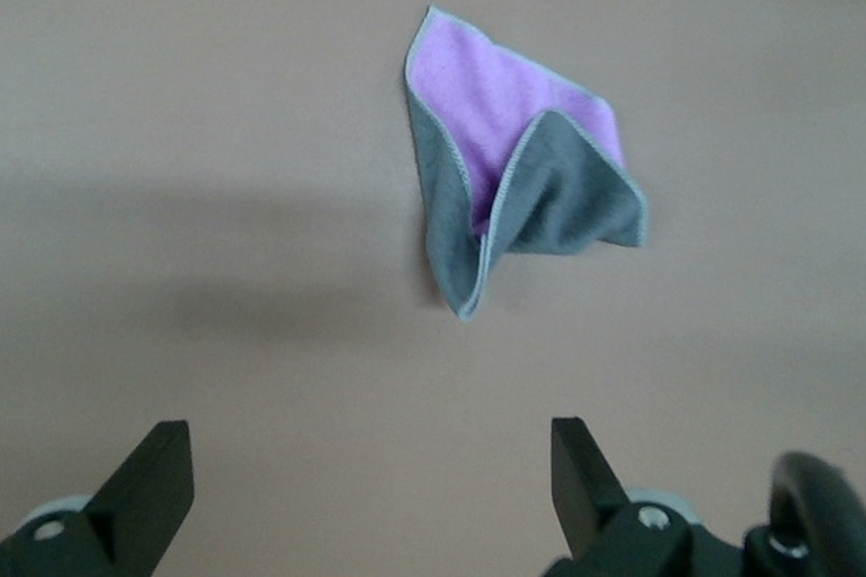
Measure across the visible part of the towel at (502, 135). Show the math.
Real size: about 18.5 cm
Edges: (460, 19), (545, 251)
Size in pixels = sqrt((545 - 460)^2 + (251 - 19)^2) = 247 px
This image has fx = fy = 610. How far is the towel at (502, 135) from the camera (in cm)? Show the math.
Depth = focal length * real size / size in pixels = 610 * 18.5 / 247 = 45.7 cm
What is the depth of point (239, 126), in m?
0.447
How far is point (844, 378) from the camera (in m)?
0.479
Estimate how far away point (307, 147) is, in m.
0.450
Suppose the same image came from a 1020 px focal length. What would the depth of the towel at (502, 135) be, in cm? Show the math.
Depth = focal length * real size / size in pixels = 1020 * 18.5 / 247 = 76.4 cm
